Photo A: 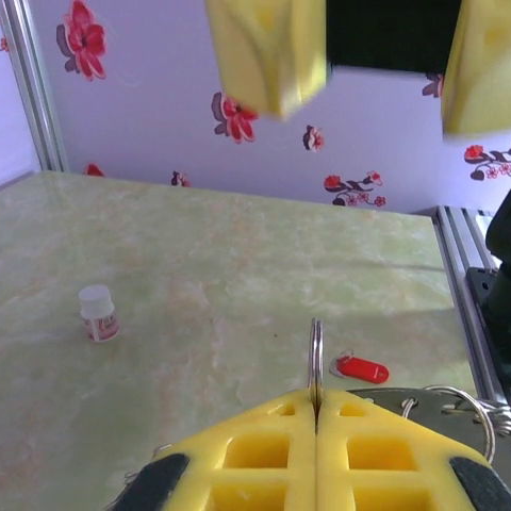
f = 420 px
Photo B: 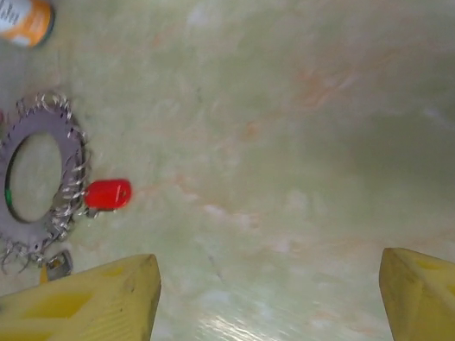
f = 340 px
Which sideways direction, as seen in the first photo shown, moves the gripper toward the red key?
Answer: right
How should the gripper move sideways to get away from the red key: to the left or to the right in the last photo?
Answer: right
